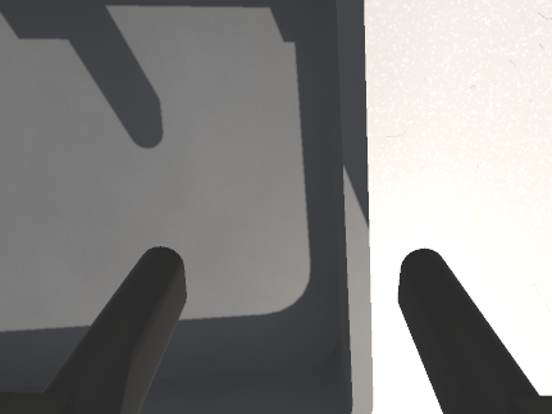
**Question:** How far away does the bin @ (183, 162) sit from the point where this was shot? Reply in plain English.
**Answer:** From the viewpoint of this photo, the bin @ (183, 162) is 183 millimetres away.

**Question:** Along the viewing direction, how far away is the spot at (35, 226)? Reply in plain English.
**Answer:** The spot at (35, 226) appears at a camera distance of 195 millimetres.

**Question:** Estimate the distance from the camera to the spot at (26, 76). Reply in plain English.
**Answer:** Along the camera's viewing axis, the spot at (26, 76) is 175 millimetres out.

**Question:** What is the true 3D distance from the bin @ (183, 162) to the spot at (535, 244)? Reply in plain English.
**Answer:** Going straight from the bin @ (183, 162) to the spot at (535, 244) covers 159 millimetres.

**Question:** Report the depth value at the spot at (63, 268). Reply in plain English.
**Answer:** The camera sees the spot at (63, 268) at a depth of 201 millimetres.

